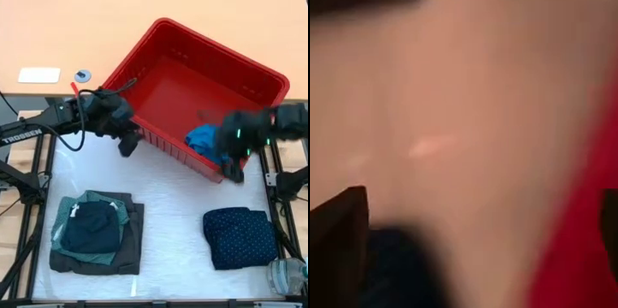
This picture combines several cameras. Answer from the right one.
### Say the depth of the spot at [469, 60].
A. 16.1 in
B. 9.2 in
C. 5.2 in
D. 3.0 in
A

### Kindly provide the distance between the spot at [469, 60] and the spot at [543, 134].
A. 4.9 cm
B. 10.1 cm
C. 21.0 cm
B

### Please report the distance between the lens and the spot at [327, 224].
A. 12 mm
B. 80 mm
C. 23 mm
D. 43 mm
B

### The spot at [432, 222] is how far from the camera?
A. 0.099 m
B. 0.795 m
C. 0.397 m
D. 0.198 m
C

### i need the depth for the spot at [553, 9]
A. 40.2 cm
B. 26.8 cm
A

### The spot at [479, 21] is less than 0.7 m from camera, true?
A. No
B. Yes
B

